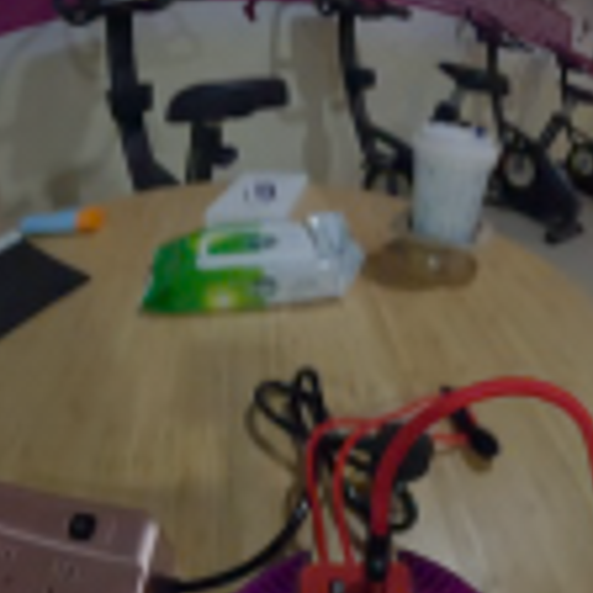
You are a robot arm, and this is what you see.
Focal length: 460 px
Looking at this photo, what's the depth of point (x=341, y=7)?
A) 35.8 in
B) 69.5 in
B)
Looking at this photo, what's the depth of point (x=590, y=315)?
A) 32.7 in
B) 9.0 in
C) 17.2 in
C)
Looking at this photo, what's the depth of point (x=320, y=526)?
A) 14.7 in
B) 8.7 in
B)
